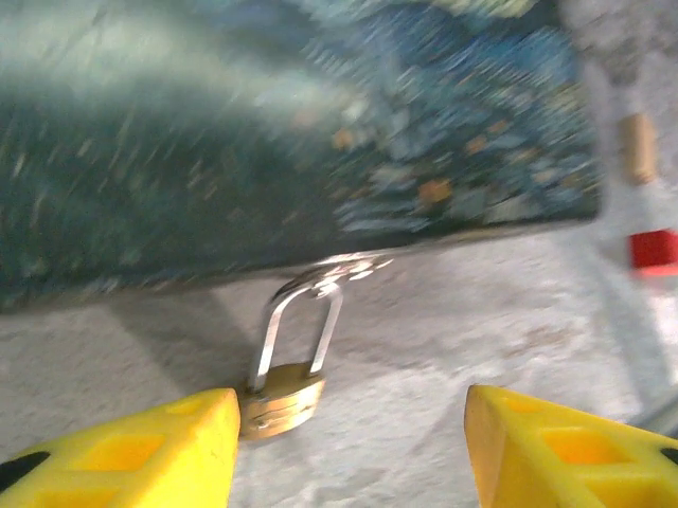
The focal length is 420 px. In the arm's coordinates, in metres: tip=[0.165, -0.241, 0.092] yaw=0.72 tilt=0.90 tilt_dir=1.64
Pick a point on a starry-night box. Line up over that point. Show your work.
Starry-night box: pixel (318, 138)
Where the gripper would land: (219, 383)
Error right in the picture: about -0.014 m (measured in the arm's xy plane; from this camera angle, the point appears right of the landing spot)
Error up in the picture: about 0.057 m
Picture right, in the arm's axes = (cos(yaw), sin(yaw)) = (cos(0.72), sin(0.72)) = (0.752, 0.659)
Picture up, in the arm's axes = (-sin(yaw), cos(yaw)) = (-0.659, 0.752)
Move = error right * picture right + error up * picture up = -0.014 * (0.752, 0.659) + 0.057 * (-0.659, 0.752) = (-0.048, 0.034) m
Goal = tip + move = (0.165, -0.241) + (-0.048, 0.034) = (0.117, -0.207) m
Length of the move = sqrt((-0.048)^2 + 0.034^2) = 0.059 m
Already lined up (within 0.02 m)? 0.059 >= 0.02, so no
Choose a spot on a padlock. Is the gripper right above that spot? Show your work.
Padlock: pixel (284, 394)
Where the gripper would land: (219, 383)
Error right in the picture: about 0.015 m
Error up in the picture: about -0.003 m
Picture right, in the arm's axes = (cos(yaw), sin(yaw)) = (cos(0.72), sin(0.72)) = (0.752, 0.659)
Picture up, in the arm's axes = (-sin(yaw), cos(yaw)) = (-0.659, 0.752)
Move = error right * picture right + error up * picture up = 0.015 * (0.752, 0.659) + (-0.003) * (-0.659, 0.752) = (0.013, 0.008) m
Goal = tip + move = (0.165, -0.241) + (0.013, 0.008) = (0.178, -0.233) m
Length of the move = sqrt(0.013^2 + 0.008^2) = 0.015 m
Lined up (within 0.02 m)? 0.015 < 0.02, so yes
